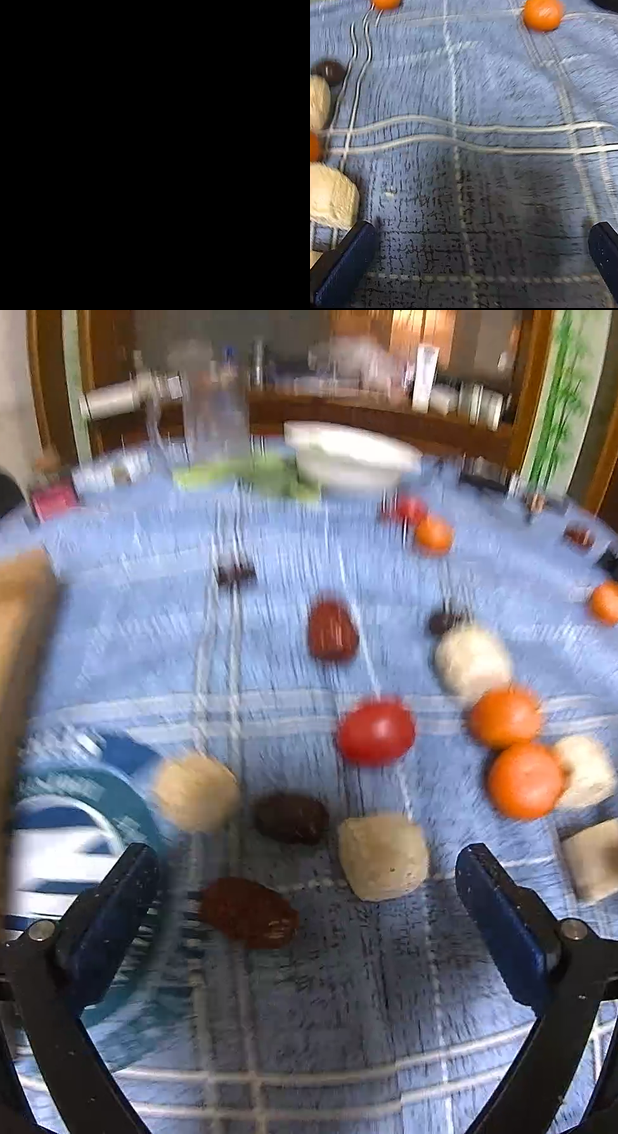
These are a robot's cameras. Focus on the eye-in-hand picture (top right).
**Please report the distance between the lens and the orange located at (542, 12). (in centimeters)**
18.7 cm

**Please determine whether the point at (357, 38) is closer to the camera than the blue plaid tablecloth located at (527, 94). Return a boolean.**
false

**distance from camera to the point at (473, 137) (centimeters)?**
14.5 cm

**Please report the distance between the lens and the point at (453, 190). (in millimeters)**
126 mm

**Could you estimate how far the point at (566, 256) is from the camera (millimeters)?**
107 mm

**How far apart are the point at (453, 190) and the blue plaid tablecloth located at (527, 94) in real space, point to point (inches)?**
3.1 in

